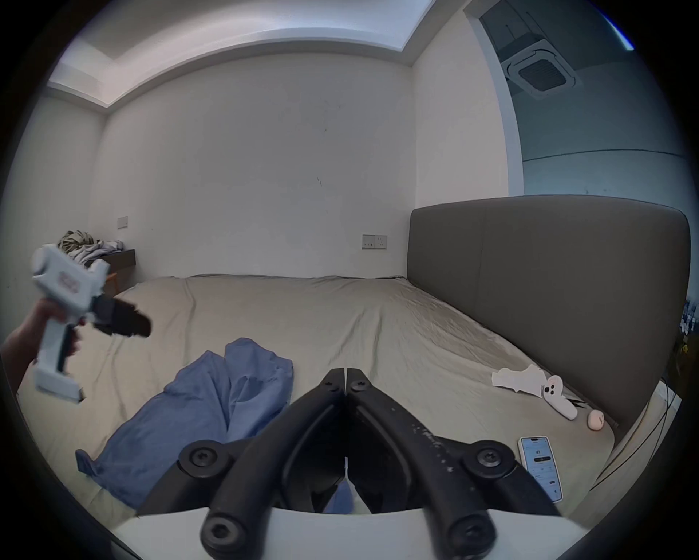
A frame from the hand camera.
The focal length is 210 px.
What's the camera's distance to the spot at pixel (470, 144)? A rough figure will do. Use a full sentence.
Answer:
Measured from the camera, the spot at pixel (470, 144) is 754 mm away.
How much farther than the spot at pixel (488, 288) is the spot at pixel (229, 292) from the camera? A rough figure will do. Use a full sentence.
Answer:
Seen from the camera, the spot at pixel (229, 292) lies further off than the spot at pixel (488, 288) by about 312 mm.
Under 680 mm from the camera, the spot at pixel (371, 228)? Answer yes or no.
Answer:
no
